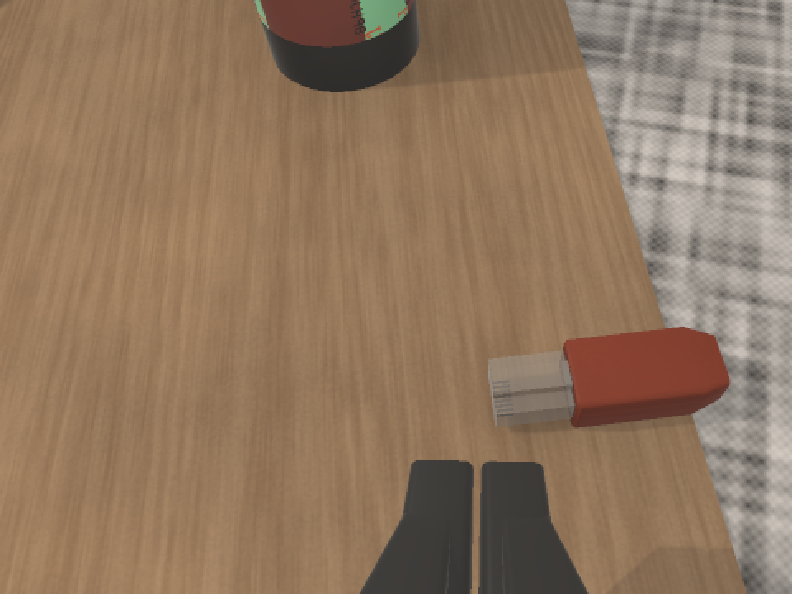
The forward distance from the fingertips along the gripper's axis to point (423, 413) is 4.5 centimetres.
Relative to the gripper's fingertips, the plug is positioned 2.5 centimetres to the right, 0.2 centimetres up and 3.9 centimetres forward.
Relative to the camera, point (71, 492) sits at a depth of 13.2 centimetres.
